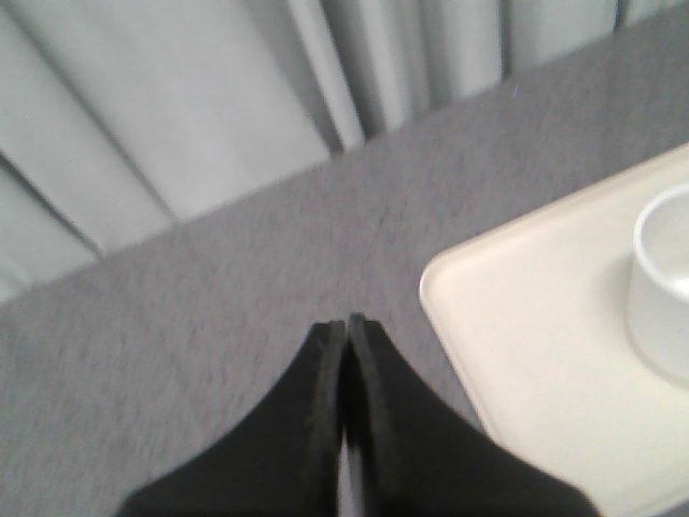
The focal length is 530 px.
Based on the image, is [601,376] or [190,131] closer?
[601,376]

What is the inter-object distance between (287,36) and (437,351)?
1.094ft

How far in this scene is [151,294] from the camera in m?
0.542

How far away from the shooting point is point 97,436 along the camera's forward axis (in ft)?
1.436

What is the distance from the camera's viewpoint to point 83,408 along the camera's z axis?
0.462 meters

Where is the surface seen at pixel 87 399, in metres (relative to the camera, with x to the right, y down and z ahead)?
(-0.227, 0.145, 0.469)

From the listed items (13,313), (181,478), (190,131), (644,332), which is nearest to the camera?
(181,478)

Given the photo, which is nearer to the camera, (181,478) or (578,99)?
(181,478)

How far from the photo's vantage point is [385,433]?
0.073 metres

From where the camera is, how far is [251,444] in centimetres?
7.0

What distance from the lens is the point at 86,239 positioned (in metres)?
0.586

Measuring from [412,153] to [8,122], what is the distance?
385 millimetres

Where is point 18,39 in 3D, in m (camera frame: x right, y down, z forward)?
(-0.271, -0.162, 0.441)

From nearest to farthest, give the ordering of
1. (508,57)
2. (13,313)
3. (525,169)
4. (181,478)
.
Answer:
(181,478)
(525,169)
(13,313)
(508,57)

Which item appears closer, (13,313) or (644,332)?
(644,332)

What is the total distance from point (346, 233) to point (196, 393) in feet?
0.653

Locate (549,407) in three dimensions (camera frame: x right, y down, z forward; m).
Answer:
(0.134, 0.113, 0.348)

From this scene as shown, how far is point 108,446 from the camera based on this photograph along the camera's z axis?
0.428 metres

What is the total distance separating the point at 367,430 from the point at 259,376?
0.371 meters

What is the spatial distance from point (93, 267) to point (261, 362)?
10.81 inches

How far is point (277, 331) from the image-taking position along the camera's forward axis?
1.511 feet

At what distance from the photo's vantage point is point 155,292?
541 mm

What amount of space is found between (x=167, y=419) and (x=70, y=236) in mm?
258
